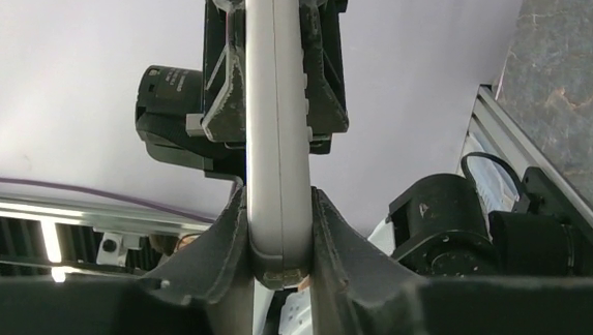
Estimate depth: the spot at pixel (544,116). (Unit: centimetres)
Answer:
45.7 cm.
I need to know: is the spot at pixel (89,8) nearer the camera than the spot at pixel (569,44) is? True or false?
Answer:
False.
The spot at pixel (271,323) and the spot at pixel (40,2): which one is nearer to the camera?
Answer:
The spot at pixel (271,323).
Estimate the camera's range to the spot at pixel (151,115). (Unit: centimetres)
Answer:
29.7 cm.
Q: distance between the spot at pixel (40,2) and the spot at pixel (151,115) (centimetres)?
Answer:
46.7 cm.
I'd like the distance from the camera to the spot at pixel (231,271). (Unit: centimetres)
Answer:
8.1 cm.
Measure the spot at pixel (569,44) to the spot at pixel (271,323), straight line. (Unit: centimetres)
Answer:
41.3 cm.
